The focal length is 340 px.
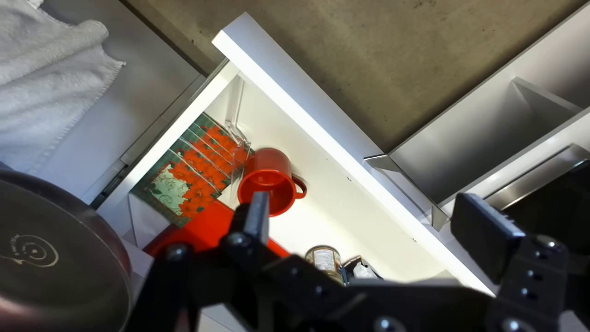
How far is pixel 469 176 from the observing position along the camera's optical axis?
131.3 cm

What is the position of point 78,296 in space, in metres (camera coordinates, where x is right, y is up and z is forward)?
(-0.310, -0.186, 0.486)

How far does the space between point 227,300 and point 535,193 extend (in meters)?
0.922

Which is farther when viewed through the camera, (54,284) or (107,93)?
(107,93)

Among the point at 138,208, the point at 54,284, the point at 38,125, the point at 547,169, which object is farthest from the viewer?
the point at 547,169

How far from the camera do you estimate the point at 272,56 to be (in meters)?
0.435

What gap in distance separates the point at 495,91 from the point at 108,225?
1.212 meters

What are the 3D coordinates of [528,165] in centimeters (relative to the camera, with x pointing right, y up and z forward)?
(54.8, 0.2, 79.6)

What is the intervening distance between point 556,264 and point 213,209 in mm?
579

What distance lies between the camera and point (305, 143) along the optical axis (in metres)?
0.571

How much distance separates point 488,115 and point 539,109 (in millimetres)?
147

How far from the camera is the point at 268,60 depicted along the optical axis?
41.0 centimetres

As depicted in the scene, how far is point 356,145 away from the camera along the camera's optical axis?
472 mm

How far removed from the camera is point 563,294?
8.5cm

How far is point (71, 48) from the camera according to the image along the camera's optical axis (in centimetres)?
65.4

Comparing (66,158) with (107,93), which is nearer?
(66,158)

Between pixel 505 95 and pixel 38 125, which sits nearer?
pixel 38 125

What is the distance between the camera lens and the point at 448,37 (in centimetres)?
117.8

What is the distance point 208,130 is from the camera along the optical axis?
55.5cm

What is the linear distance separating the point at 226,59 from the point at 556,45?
1.111 metres

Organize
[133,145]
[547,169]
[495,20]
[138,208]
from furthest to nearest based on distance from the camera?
[495,20] > [547,169] > [133,145] > [138,208]

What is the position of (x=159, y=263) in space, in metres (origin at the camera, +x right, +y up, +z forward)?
(-0.042, -0.030, 0.104)

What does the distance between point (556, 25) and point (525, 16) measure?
113 mm
